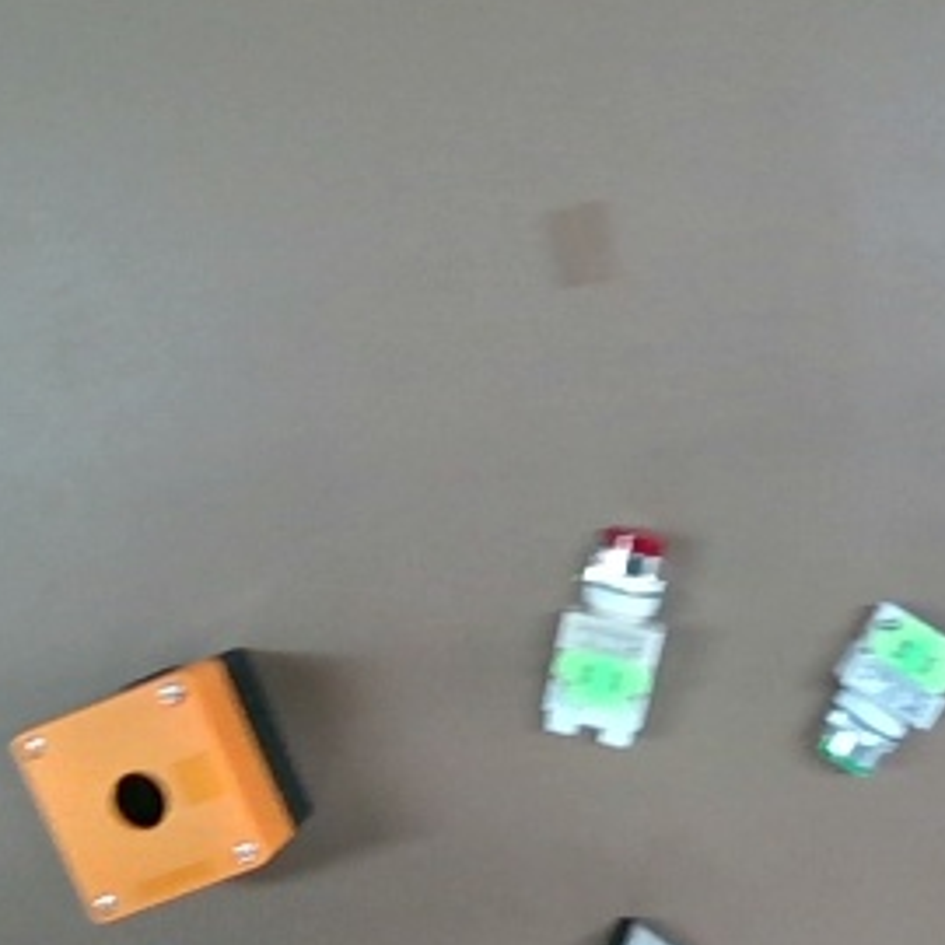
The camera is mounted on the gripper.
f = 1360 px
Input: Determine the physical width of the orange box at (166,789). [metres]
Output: Approximately 0.088 m.
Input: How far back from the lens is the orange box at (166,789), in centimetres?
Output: Approximately 49.9 cm.
